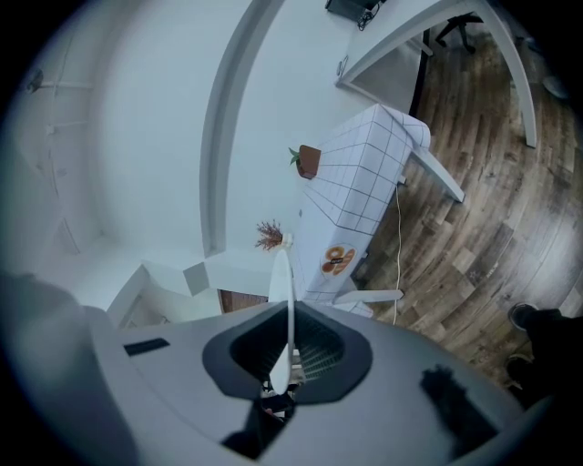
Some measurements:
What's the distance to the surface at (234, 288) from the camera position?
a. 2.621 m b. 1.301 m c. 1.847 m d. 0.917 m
b. 1.301 m
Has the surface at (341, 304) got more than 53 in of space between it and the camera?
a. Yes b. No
b. No
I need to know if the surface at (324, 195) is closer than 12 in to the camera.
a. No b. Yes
a. No
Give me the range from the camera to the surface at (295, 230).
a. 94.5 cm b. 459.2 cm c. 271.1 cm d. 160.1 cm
a. 94.5 cm
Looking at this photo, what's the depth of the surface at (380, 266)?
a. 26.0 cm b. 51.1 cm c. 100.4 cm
c. 100.4 cm
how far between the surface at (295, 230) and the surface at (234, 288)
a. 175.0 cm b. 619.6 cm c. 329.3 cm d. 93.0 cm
d. 93.0 cm
